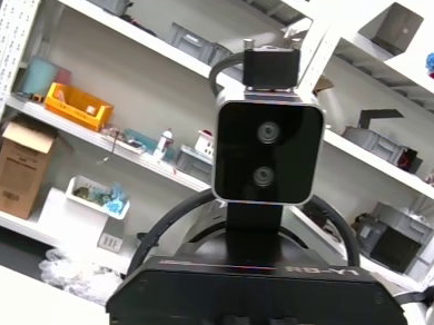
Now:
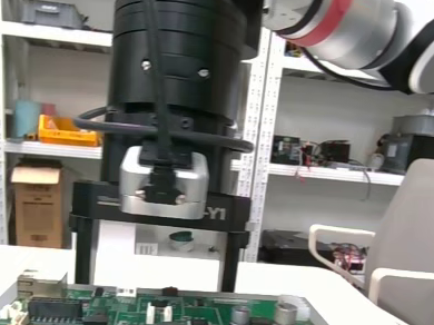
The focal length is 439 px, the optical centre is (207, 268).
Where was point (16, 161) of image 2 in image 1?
[13, 115]
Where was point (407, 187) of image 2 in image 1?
hidden
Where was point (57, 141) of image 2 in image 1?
[60, 114]
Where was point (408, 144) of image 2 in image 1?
[381, 232]
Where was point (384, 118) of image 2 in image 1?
[371, 199]
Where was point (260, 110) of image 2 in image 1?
hidden
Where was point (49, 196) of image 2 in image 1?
[35, 161]
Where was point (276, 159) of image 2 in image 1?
hidden
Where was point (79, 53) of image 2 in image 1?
[111, 34]
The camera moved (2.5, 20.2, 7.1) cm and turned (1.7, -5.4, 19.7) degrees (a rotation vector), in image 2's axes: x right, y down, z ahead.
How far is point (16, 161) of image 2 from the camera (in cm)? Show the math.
Same point in image 1: (13, 115)
Lens distortion: small
Without the rotation = (13, 115) rotated by (-1.7, 5.4, -19.7) degrees = (26, 199)
Disparity in y = 199 - 161 = 38 px
Pixels from centre = 199 - 268 = -69 px
Depth = (focal length * move down - pixels from centre * move ahead) / disparity = (439 * 20.2 - (-69) * 7.1) / 38 = (8867.8 - (-489.9)) / 38 = 9357.7 / 38 = 246.3 cm
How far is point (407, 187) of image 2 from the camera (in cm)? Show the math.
Same point in image 1: hidden, so can't triangulate
Depth by eye ~ 151.9 cm
